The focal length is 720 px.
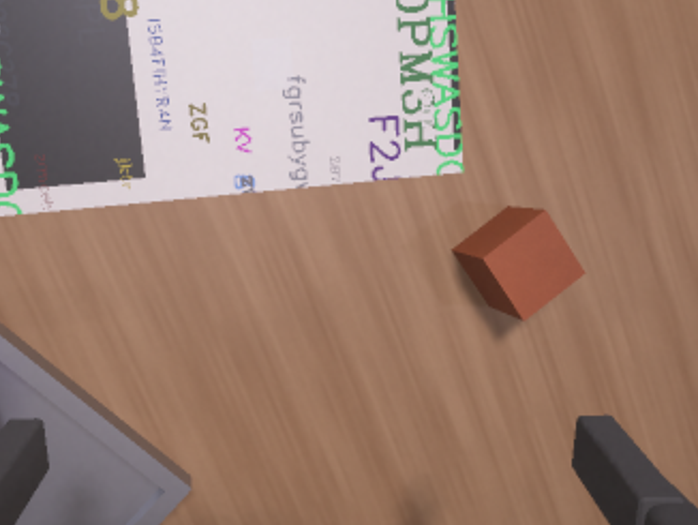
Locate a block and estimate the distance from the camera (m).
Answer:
(519,260), 0.249 m

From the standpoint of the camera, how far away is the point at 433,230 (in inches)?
10.59

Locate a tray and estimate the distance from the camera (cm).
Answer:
(63, 519), 24.4 cm

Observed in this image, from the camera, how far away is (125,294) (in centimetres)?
24.4

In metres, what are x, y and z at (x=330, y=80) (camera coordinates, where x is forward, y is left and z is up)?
(0.252, 0.007, 0.063)

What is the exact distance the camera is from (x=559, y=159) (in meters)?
0.278

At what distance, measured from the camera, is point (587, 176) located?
282 millimetres

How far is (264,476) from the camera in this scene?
0.867 ft

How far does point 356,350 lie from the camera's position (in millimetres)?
267

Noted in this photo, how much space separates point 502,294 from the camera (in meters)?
0.254

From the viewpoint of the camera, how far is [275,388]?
261 millimetres

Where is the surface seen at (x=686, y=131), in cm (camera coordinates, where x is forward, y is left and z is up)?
(29.0, -12.9, 5.0)
